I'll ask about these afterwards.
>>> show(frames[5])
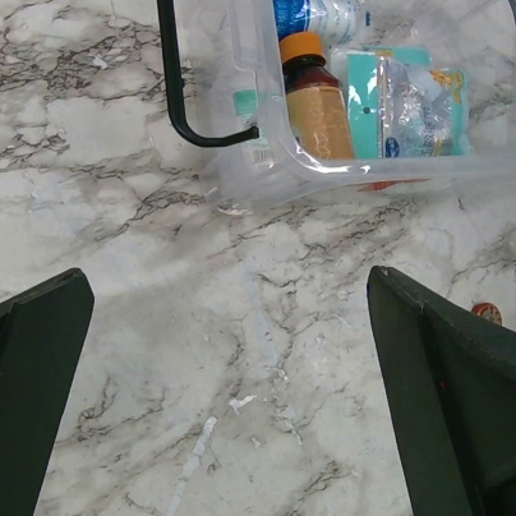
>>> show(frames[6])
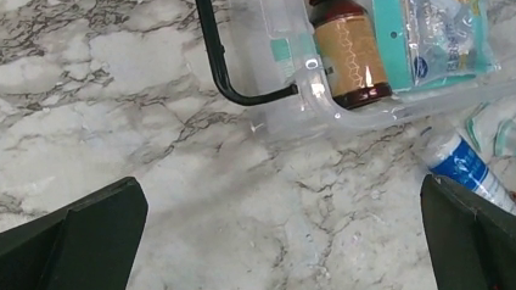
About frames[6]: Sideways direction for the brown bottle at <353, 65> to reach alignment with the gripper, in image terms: left.
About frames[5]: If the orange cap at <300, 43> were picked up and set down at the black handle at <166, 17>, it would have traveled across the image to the left.
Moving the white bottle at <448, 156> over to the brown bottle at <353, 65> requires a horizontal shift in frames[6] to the left.
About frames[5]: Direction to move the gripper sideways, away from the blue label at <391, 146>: left.
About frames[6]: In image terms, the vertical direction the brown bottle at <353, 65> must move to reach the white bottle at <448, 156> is down.
